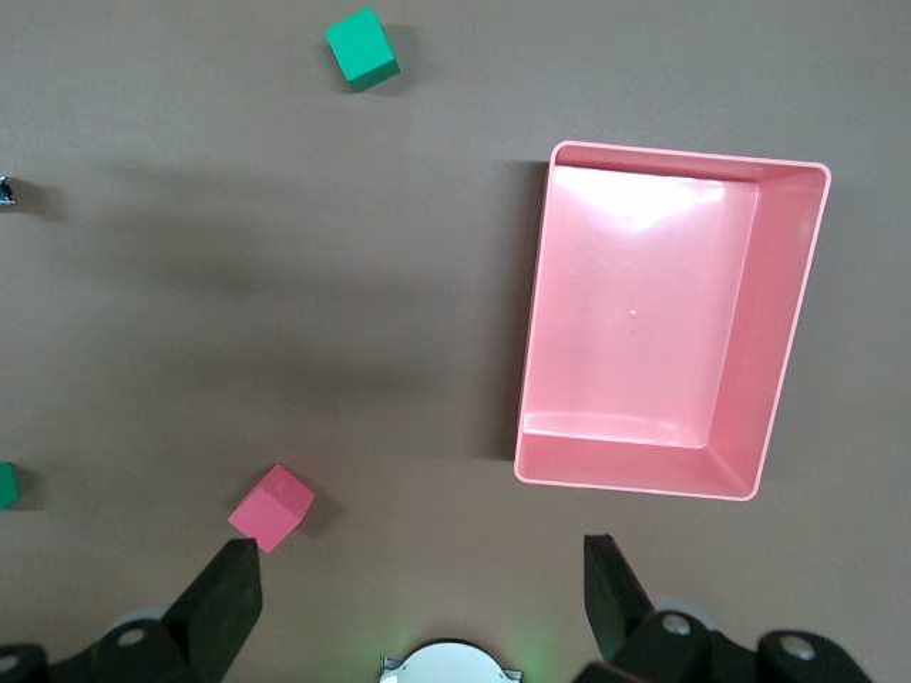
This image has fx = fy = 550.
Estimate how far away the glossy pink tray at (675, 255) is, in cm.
52.7
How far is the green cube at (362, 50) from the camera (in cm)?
49.8
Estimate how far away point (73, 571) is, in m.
0.710
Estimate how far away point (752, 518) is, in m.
0.654
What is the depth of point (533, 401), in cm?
63.1
